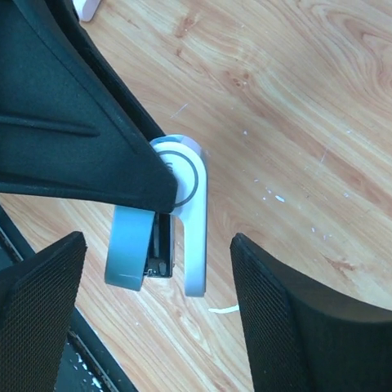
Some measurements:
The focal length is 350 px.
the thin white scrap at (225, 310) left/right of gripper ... Right
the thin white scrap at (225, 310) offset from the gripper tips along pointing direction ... 4 cm
